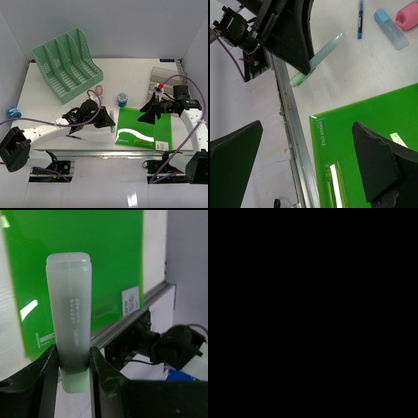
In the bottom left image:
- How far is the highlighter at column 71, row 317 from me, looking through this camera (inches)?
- About 4.4 in
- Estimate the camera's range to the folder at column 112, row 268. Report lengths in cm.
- About 35.7 cm
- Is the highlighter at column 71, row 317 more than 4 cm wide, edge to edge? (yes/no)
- No
